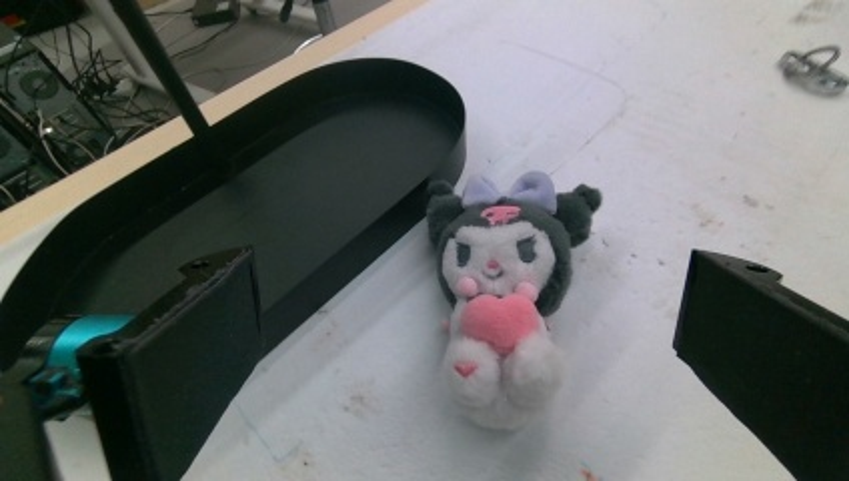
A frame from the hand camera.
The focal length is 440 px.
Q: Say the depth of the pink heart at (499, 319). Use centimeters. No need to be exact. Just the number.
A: 17
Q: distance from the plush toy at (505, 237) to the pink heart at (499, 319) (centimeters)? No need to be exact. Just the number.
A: 4
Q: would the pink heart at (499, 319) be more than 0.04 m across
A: nope
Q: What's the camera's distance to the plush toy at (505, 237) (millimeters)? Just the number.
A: 190
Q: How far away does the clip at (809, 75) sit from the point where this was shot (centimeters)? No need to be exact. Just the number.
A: 31
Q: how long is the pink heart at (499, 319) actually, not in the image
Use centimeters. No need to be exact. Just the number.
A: 3
